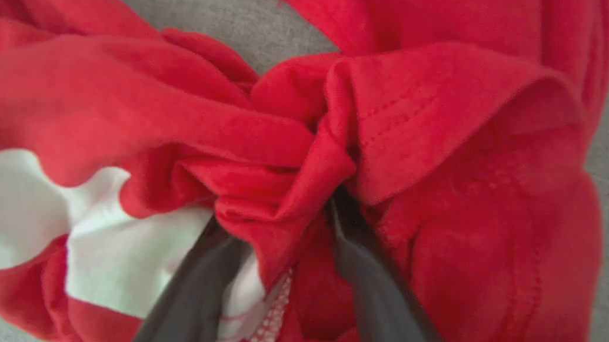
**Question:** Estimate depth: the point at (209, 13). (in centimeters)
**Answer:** Somewhere near 10.9 cm.

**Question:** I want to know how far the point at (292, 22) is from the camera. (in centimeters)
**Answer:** Around 10.7 cm.

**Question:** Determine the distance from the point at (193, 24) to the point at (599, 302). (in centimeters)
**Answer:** Looks like 19.5 cm.

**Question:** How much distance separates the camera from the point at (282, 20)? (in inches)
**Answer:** Looks like 4.2 in.

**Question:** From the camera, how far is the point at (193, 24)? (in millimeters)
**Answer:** Estimated at 110 mm.

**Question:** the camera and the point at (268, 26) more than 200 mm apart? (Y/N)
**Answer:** N.

